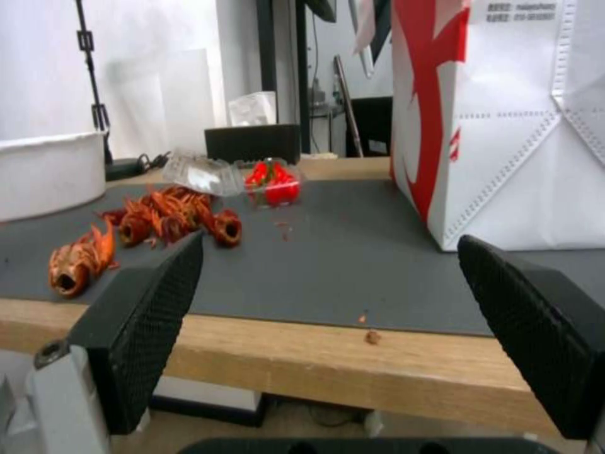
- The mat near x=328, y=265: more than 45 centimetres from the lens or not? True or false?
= false
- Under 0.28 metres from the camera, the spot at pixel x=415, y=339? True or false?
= true
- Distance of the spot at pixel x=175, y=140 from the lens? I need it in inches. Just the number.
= 35.0
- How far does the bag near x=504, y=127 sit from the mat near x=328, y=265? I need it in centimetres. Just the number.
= 17.9
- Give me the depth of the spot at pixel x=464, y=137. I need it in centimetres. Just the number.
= 26.8
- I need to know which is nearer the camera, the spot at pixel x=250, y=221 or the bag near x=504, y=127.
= bag near x=504, y=127
